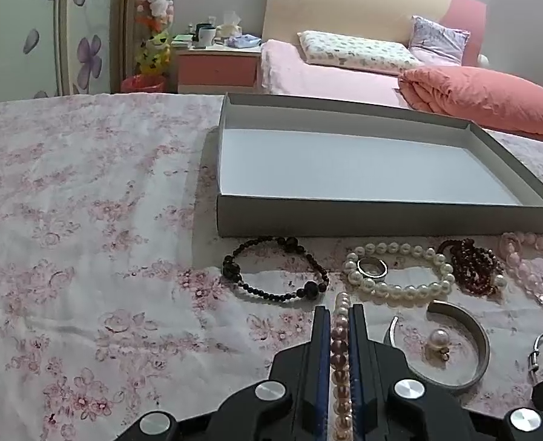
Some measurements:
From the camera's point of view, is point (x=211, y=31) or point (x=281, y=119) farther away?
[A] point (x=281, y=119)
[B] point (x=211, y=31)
B
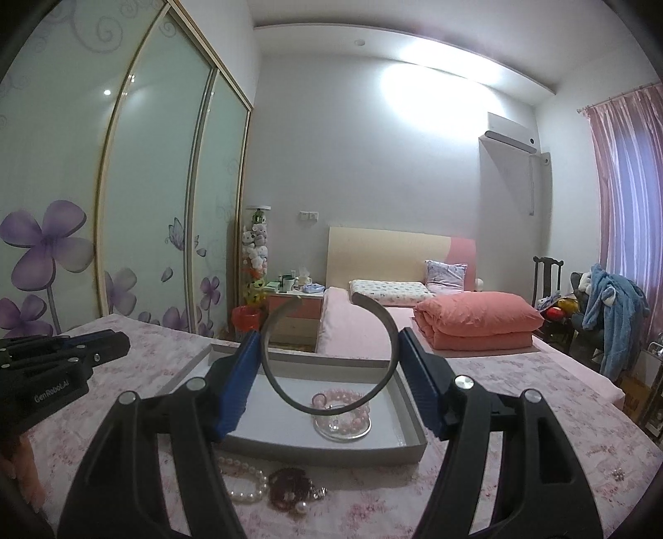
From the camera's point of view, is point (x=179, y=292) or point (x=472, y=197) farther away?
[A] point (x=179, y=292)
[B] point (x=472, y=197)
B
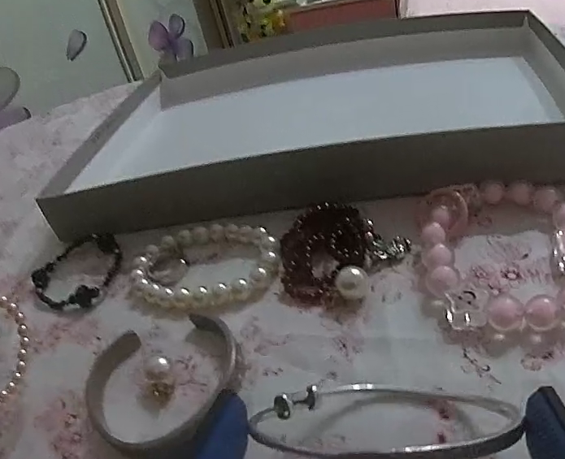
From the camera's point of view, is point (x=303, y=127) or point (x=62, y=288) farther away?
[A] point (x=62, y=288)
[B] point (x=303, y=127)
B
